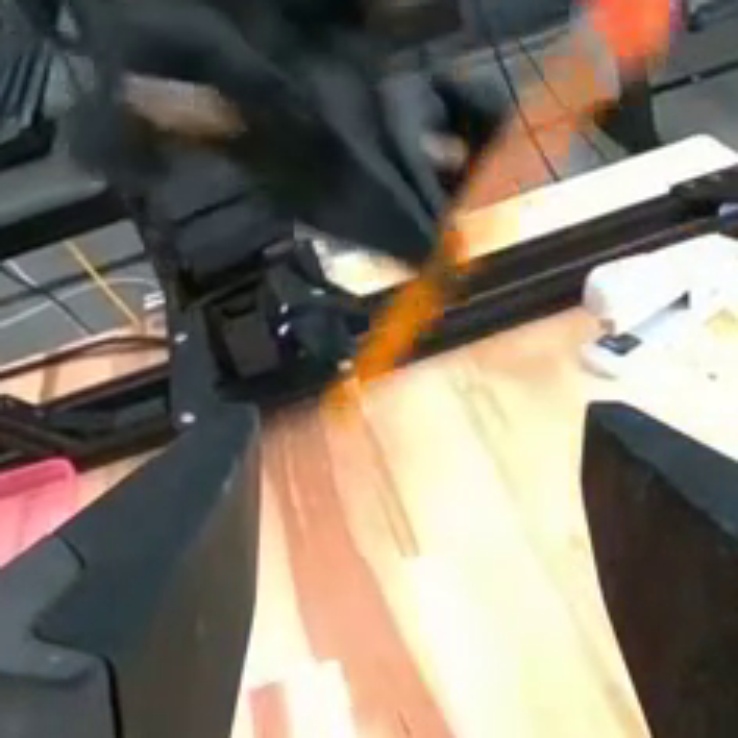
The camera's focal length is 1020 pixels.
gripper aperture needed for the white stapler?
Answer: Approximately 2.1 inches.
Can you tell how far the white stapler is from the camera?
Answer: Approximately 24.4 inches.
